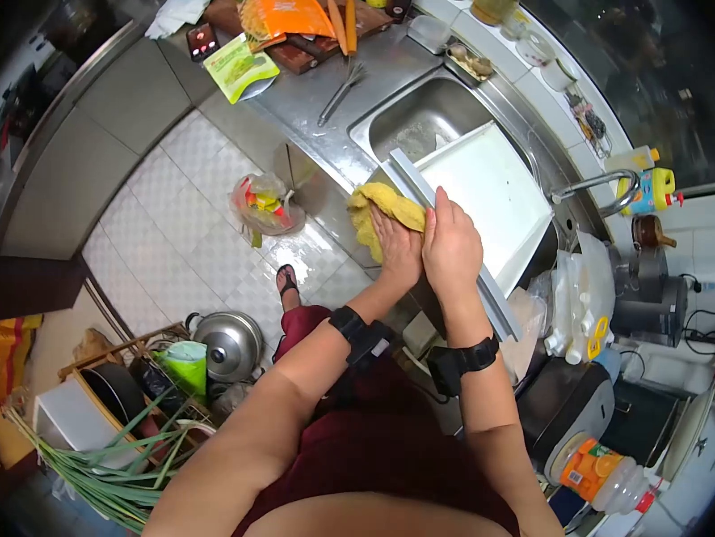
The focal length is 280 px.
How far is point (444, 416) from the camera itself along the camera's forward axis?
1.482 feet

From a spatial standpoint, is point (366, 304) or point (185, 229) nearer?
point (366, 304)

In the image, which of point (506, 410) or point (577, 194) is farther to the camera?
point (577, 194)

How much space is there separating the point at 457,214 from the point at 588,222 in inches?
28.12

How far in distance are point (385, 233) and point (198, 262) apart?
1.140m

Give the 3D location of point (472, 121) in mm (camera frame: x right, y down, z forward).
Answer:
(339, -436, 683)

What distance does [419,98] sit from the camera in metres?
0.666

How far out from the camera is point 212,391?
0.976 m

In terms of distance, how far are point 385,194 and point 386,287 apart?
0.134 m

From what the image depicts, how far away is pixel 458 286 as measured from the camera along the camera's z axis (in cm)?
32.5

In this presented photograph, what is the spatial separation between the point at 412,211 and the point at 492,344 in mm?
210

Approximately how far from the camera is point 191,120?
47.23 inches

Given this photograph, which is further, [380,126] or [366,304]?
[380,126]

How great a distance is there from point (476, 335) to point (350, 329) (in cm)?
16.8

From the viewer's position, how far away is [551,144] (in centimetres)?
60.4

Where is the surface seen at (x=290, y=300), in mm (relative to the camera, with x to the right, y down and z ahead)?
(-300, 141, 1201)

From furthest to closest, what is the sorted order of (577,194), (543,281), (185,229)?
(185,229) > (577,194) > (543,281)

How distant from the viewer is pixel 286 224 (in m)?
1.036

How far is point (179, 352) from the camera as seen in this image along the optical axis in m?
0.885

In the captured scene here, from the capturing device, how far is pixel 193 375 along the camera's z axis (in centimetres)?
84.3

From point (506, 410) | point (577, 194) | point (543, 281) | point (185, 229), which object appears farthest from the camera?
point (185, 229)

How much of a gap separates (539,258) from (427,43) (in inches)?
25.80

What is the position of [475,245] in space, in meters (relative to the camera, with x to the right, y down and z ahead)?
(0.151, -0.030, 0.332)
